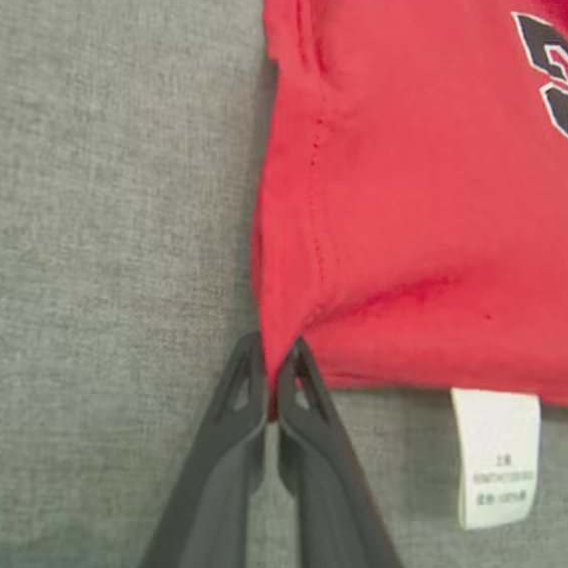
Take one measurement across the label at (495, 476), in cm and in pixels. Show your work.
Real size ≈ 3.5 cm
Edges: (495, 392), (495, 525)
Apparent size = 525 − 392 = 133 px
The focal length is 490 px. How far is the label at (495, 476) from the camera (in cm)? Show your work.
Distance from the camera = focal length × real size ÷ apparent size = 490 × 3.5 ÷ 133 = 12.9 cm
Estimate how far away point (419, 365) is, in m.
0.13
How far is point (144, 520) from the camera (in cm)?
10.1
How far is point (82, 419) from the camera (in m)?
0.10
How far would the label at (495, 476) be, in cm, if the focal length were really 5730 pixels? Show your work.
Distance from the camera = focal length × real size ÷ apparent size = 5730 × 3.5 ÷ 133 = 150.8 cm
